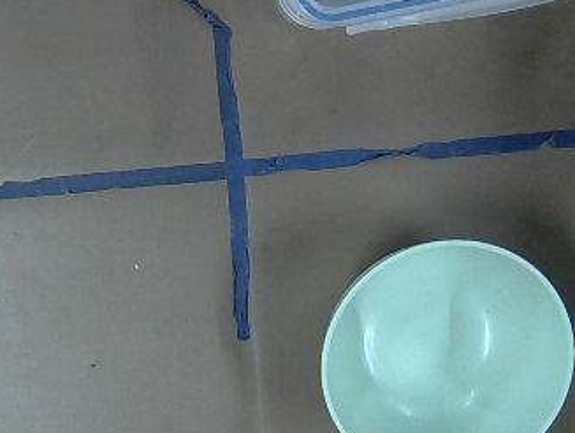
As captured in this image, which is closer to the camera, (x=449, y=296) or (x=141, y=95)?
(x=141, y=95)

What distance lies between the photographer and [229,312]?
0.48 m

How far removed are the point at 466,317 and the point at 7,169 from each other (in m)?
0.28

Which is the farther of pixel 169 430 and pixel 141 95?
pixel 169 430

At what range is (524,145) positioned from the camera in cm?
48.1

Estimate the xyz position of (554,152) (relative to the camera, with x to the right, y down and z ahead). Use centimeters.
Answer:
(15.0, -3.6, 48.4)

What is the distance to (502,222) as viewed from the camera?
0.49 meters

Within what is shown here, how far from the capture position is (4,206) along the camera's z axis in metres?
0.45

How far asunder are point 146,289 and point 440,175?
18.1 centimetres

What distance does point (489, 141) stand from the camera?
1.572 ft

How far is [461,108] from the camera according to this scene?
47.4cm

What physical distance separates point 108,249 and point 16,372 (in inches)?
3.69

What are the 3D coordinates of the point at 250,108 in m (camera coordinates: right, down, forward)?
(-0.021, -0.060, 0.460)

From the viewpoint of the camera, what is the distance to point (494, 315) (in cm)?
47.9

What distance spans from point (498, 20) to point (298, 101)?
4.60 inches

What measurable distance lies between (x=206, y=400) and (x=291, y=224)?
11.8 cm

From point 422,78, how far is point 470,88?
0.090 feet

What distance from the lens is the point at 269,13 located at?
454 mm

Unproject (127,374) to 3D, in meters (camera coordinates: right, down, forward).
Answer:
(-0.095, 0.094, 0.474)

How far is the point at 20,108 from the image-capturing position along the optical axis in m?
0.44
